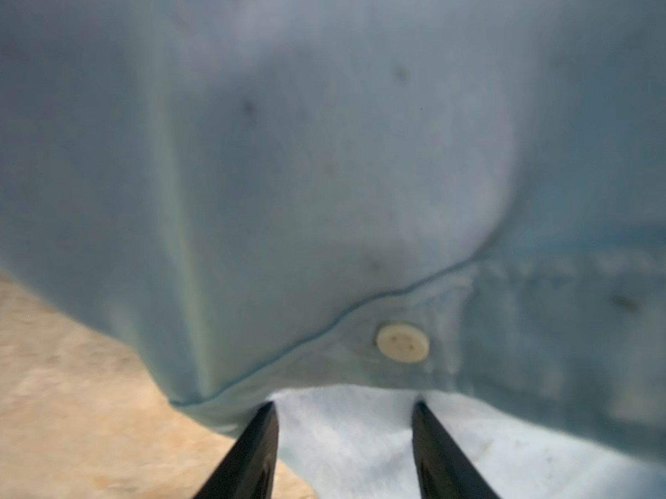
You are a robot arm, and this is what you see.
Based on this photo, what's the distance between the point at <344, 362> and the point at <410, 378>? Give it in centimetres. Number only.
2.1

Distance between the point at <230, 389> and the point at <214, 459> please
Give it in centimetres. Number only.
6.0

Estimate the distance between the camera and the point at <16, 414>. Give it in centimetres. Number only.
10.5

